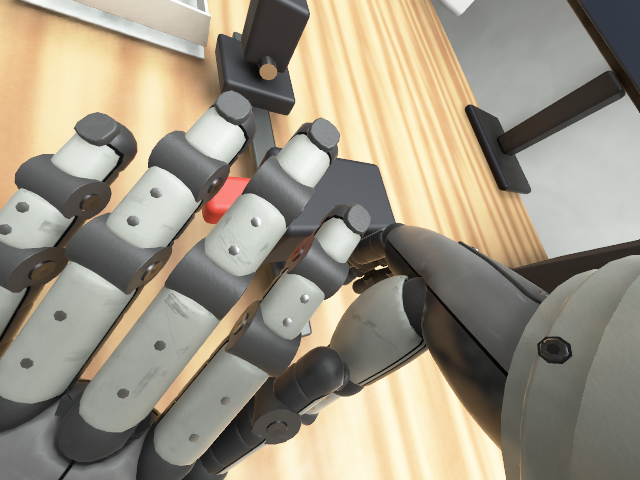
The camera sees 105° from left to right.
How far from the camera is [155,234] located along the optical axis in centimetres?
5.0

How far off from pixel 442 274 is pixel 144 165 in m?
0.229

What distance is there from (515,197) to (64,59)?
806 millimetres

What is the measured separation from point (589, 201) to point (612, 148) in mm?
360

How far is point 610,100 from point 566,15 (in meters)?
2.311

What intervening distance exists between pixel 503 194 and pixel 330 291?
2.239ft

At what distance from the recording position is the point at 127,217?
4.8cm

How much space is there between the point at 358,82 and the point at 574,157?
7.615 ft

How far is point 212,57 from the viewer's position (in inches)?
10.60

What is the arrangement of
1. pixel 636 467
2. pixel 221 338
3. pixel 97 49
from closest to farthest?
pixel 636 467
pixel 221 338
pixel 97 49

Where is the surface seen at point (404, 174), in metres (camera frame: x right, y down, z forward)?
(0.134, -0.104, 0.389)

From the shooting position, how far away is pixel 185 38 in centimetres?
23.5

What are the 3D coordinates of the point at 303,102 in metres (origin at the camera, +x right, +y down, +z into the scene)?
(-0.022, -0.180, 0.322)

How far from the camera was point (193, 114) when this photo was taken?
235mm

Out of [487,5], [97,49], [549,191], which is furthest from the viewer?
[487,5]

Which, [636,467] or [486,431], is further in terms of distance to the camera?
[486,431]

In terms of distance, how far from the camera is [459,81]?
0.685m

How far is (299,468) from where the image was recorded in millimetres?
185

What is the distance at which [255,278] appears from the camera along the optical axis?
0.214m

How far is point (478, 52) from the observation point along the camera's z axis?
2313 mm

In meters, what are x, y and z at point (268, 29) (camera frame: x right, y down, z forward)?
(-0.041, -0.167, 0.195)

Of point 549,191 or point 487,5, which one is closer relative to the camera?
point 549,191

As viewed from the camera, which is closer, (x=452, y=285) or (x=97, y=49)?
(x=452, y=285)
